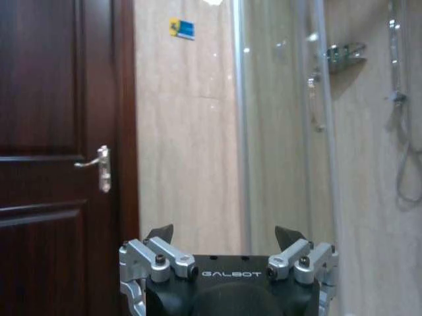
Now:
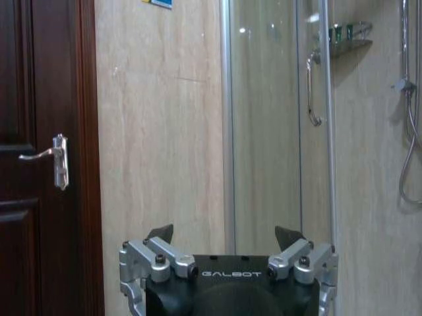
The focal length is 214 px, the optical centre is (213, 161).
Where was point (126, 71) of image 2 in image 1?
[158, 92]
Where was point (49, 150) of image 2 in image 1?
[96, 159]
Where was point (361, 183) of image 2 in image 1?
[362, 186]
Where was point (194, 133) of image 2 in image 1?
[214, 143]
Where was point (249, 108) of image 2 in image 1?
[261, 121]
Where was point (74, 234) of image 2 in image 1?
[116, 230]
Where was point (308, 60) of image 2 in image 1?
[311, 79]
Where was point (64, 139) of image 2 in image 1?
[107, 149]
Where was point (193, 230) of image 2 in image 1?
[214, 227]
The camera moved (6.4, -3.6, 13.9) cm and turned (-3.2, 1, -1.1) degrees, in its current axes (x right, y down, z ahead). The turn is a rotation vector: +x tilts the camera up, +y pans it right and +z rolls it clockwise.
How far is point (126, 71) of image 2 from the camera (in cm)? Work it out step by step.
Match in image 1: (158, 92)
Lens distortion: small, but non-square pixels can throw off triangulation
Depth by eye ~ 77.3 cm
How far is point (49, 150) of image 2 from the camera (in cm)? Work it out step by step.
Match in image 1: (96, 159)
Lens distortion: small
With the camera's turn undone = (96, 159) rotated by (3.2, -1, 1.1) degrees = (91, 145)
Parallax in x = 91 - 49 = 42 px
Pixels from centre = 91 - 213 = -122 px
Depth = (focal length * move right - pixels from centre * move ahead) / parallax = (214 * 6.4 - (-122) * 13.9) / 42 = (1369.6 - (-1695.8)) / 42 = 3065.4 / 42 = 73.0 cm
